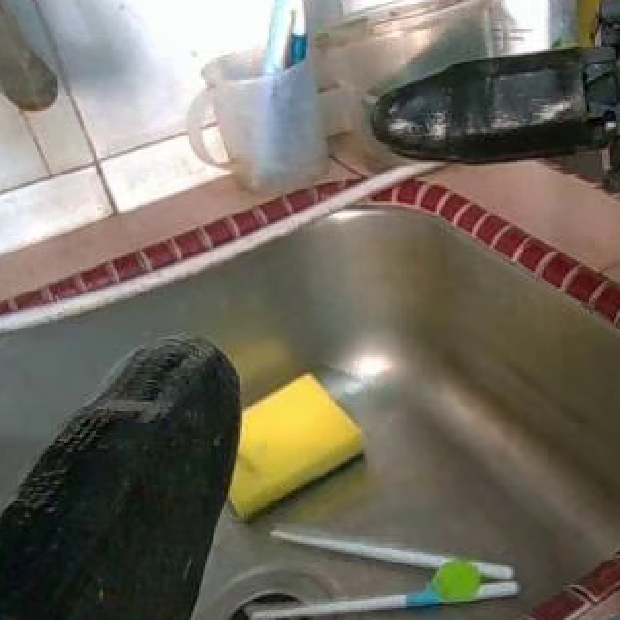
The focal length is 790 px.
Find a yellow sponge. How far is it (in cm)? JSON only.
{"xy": [299, 435], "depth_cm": 51.6}
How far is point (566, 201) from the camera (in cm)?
46.7
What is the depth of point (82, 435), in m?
0.075
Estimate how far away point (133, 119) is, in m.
0.506
